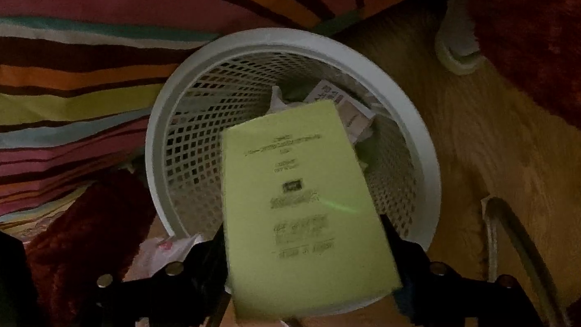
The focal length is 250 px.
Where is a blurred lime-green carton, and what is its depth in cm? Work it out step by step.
Pixel: (302, 197)
Endpoints: (224, 237), (370, 194)
Span in the image = √((370 - 224)² + (237 - 194)²) = 152 px
Physical span ≈ 5.7 cm
Distance from the camera = focal length × physical span / span in the image = 250 × 5.7 / 152 = 9.4 cm
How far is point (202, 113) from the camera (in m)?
0.235
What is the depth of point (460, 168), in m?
0.363
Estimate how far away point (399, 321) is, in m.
0.468
